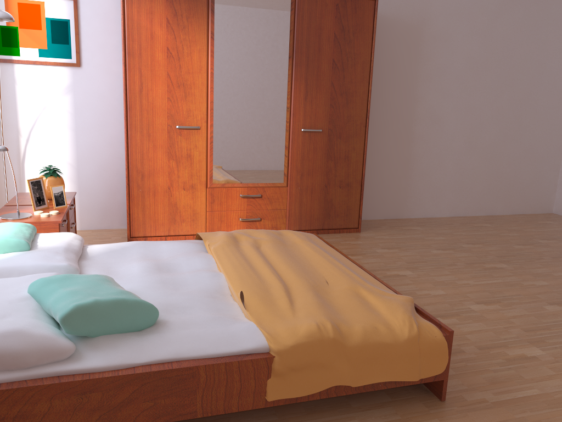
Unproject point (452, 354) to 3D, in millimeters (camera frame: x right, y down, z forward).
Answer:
(798, 665, 2263)

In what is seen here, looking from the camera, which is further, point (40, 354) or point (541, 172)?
point (541, 172)

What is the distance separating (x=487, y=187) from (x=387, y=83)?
168 centimetres

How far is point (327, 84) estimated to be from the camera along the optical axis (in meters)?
4.02

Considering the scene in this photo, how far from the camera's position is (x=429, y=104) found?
4.87 meters

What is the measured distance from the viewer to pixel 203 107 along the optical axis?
148 inches

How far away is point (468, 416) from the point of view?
1805mm

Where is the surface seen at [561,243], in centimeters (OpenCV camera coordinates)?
(249, 29, 431)

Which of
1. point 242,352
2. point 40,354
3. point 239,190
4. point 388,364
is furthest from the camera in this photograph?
point 239,190

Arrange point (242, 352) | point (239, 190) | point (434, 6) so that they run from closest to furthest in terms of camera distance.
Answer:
point (242, 352)
point (239, 190)
point (434, 6)

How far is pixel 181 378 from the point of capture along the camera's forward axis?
1.54 m

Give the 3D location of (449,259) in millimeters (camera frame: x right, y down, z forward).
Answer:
(1287, 371, 3713)

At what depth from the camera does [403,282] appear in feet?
10.4

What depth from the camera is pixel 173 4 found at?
3.54m

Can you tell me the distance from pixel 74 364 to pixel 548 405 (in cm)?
174

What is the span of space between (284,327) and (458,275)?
6.73 ft

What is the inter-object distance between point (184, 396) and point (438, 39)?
14.2 feet

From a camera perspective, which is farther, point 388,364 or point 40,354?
point 388,364

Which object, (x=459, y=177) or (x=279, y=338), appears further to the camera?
(x=459, y=177)

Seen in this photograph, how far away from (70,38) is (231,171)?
161 centimetres

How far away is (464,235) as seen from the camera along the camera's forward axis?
14.6 feet

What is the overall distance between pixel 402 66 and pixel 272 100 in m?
1.55

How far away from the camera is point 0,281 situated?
1.90 metres
